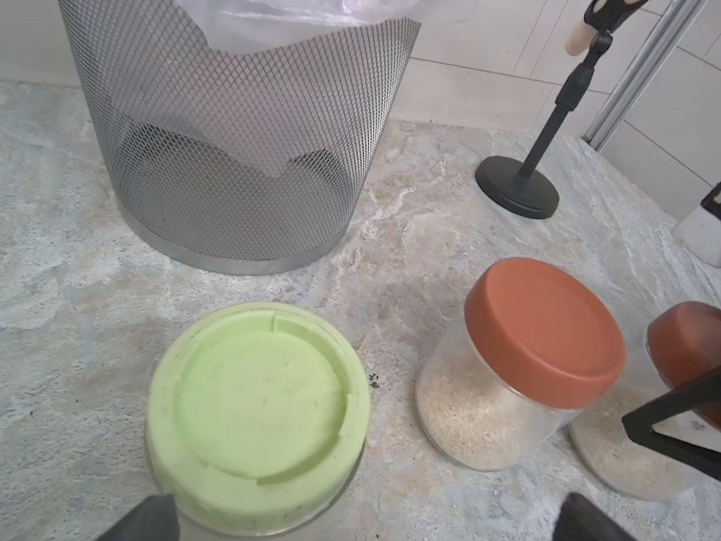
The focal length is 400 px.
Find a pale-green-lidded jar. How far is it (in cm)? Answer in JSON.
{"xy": [254, 402], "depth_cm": 14.6}
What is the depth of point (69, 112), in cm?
39.1
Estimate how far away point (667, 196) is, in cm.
70.5
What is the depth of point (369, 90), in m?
0.264
